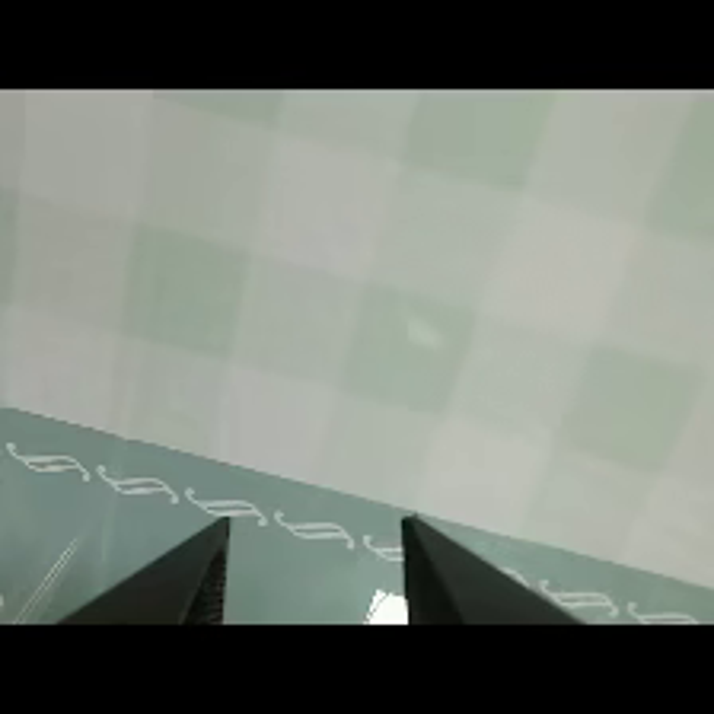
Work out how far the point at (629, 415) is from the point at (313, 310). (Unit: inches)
~4.6 in
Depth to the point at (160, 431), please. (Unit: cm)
~28.1 cm
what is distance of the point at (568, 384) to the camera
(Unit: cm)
~25.5 cm
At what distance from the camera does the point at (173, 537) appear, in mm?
~297 mm
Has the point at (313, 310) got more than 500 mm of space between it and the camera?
No
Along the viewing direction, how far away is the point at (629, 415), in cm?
~25.5 cm
